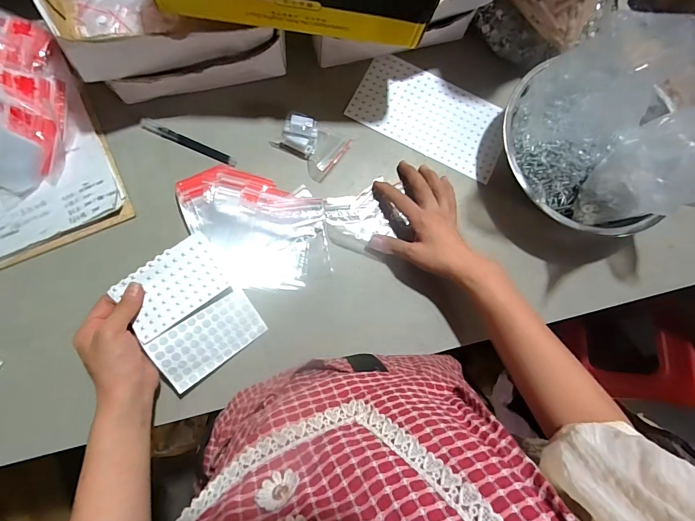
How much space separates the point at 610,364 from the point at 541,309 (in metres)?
0.914

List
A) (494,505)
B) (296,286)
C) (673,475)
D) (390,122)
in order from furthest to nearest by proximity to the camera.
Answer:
(390,122) > (296,286) > (673,475) > (494,505)

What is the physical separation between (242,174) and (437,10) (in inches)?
12.70

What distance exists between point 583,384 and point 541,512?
0.788 ft

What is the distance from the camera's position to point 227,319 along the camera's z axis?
1.426 ft

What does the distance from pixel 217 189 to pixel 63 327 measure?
0.269 m

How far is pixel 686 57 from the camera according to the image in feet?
1.160

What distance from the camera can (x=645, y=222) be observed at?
0.453m

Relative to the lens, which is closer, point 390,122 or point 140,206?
point 140,206

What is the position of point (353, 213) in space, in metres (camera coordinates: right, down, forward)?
(0.008, -0.065, 0.491)

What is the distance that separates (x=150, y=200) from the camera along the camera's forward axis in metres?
0.471

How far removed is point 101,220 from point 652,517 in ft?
1.940

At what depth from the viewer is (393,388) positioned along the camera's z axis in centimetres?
27.6

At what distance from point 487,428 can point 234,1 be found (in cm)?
46.3

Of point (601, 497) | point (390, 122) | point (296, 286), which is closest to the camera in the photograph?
point (601, 497)

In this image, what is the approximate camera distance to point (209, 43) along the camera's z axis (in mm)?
413

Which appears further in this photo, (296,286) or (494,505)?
(296,286)

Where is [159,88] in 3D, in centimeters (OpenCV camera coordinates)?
(-24.2, -22.1, 45.7)

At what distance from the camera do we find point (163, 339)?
406mm

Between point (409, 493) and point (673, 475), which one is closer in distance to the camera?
point (409, 493)

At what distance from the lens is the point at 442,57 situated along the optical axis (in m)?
0.584

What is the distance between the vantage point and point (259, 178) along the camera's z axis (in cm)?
45.9

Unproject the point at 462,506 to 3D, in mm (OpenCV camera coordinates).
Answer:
(60, 127, 183)
